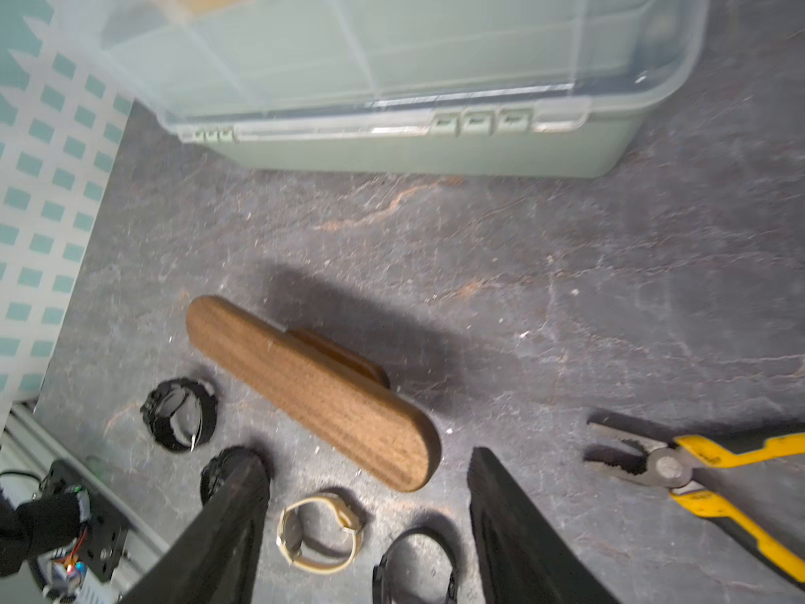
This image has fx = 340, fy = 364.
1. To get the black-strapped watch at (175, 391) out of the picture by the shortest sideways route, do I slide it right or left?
left
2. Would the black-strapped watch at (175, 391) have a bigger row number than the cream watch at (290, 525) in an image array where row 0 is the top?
no
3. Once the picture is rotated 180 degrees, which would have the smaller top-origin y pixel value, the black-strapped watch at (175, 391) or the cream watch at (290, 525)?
the cream watch
